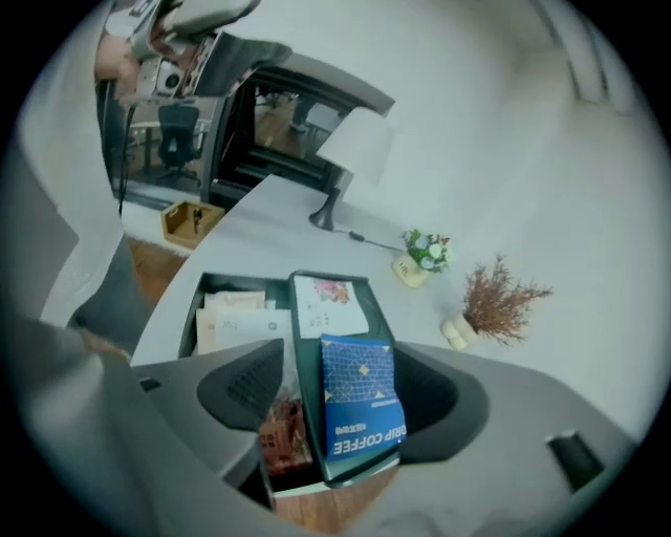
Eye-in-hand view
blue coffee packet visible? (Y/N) Y
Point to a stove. can't see any stove
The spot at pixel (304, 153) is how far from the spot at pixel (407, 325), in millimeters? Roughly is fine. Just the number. 1842
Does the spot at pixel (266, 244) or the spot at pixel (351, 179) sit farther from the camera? spot at pixel (351, 179)
